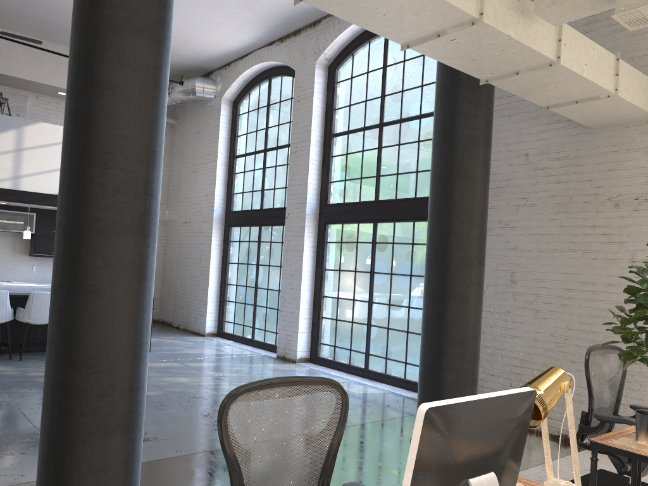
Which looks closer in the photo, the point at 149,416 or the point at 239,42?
the point at 149,416

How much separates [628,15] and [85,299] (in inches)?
126

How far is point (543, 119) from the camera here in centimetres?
577

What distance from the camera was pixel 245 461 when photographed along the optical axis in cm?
201

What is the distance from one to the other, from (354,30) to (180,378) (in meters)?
5.54

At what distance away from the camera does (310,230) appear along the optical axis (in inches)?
348

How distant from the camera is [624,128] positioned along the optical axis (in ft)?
16.8

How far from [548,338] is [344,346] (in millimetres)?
3439

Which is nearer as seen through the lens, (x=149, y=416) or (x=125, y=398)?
(x=125, y=398)

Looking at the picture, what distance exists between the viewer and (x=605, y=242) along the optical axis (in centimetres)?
520

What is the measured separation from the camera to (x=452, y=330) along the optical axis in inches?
189

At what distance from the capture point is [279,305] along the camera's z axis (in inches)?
383

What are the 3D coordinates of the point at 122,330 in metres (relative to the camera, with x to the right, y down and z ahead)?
(-1.05, 0.41, 2.92)

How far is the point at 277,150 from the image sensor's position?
33.1 feet

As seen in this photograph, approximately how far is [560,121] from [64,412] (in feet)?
16.7

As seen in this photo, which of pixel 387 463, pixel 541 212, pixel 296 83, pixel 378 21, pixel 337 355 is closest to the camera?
pixel 378 21

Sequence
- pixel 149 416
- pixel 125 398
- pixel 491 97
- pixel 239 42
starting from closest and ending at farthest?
pixel 125 398, pixel 491 97, pixel 149 416, pixel 239 42

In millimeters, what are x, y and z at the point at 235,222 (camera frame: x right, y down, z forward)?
(-1739, -572, 10973)

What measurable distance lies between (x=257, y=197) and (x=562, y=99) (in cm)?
675

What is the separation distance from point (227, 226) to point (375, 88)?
443 cm

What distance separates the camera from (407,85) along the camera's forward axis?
7713 millimetres

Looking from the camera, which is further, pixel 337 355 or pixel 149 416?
pixel 337 355

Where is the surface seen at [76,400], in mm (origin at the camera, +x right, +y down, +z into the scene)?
(-1253, 751, 2837)
